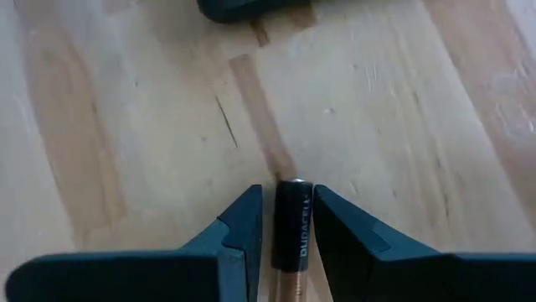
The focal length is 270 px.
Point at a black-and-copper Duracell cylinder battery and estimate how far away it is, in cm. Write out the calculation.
Position in the image: (295, 190)
Opposite edges: (273, 239), (308, 242)
Apparent span = √((308 - 273)² + (242 - 239)²) = 35 px
Actual span ≈ 1.3 cm
Depth = focal length · actual span / apparent span = 270 · 1.3 / 35 = 10.0 cm
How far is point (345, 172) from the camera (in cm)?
11.4
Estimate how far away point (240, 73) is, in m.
0.121
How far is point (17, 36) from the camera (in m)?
0.127
